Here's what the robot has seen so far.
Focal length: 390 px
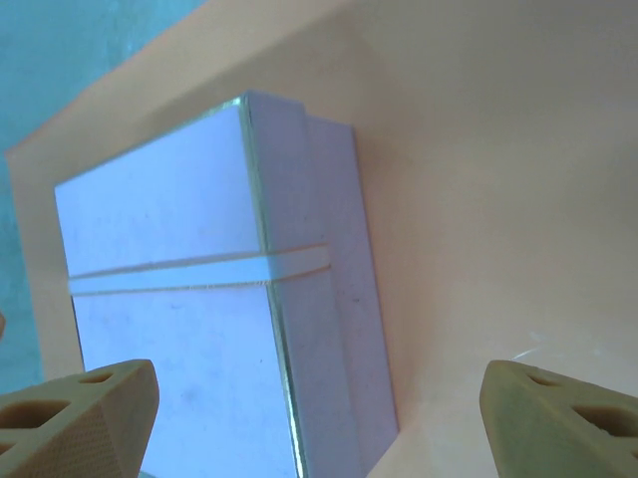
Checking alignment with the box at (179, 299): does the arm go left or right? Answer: left
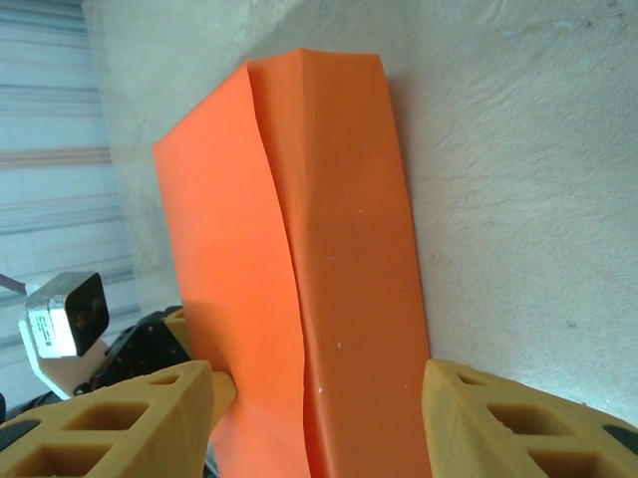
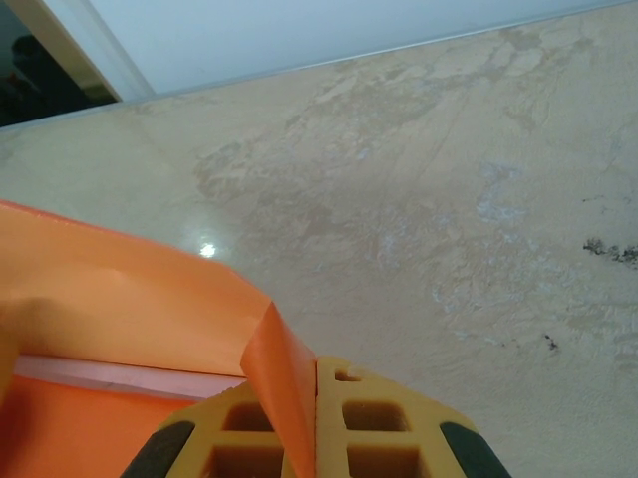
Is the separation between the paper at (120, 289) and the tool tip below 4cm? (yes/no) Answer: no
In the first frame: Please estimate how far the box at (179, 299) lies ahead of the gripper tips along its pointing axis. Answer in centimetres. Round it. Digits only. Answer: 6
